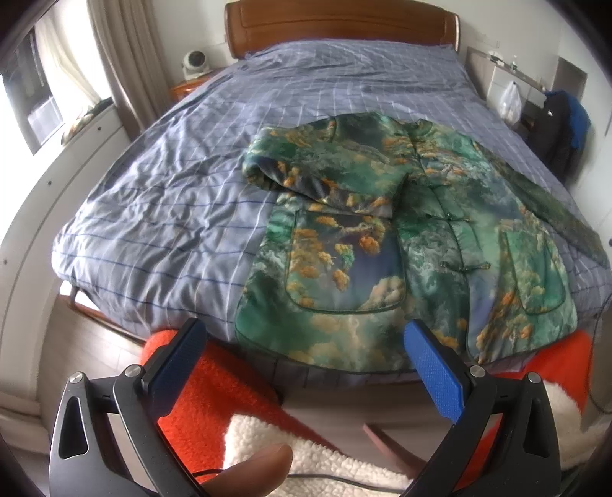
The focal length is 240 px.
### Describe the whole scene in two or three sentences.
A green patterned jacket with orange and brown details is spread out on a bed with a blue-grey checked cover, with one sleeve folded across its front. The bed has a brown wooden headboard, with curtains and a window on the left and dark and blue clothing on the right. Two gripper fingers with blue pads reach in from the bottom, near some red and cream fleecy fabric.

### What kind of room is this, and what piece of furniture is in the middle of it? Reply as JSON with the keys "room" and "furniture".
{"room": "bedroom", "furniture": "bed"}

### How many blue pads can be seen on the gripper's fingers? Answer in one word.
Two

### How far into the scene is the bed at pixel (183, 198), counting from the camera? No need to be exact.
17 inches.

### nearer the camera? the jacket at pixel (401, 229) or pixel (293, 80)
The jacket at pixel (401, 229).

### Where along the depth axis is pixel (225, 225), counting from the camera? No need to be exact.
15 inches.

